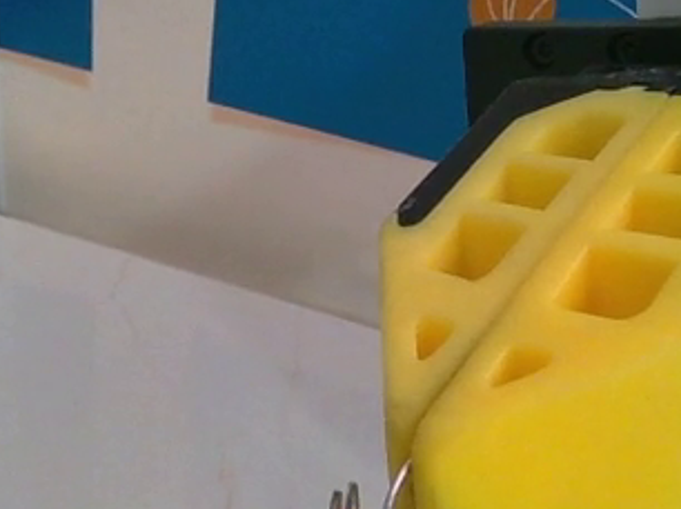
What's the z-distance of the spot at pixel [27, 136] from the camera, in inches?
32.0
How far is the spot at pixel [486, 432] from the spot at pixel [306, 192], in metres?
0.667
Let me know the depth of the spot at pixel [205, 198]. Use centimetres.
78.2
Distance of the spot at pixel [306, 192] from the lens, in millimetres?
748
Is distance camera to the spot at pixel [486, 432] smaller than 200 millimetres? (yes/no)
yes
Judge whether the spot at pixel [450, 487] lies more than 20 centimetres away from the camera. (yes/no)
no
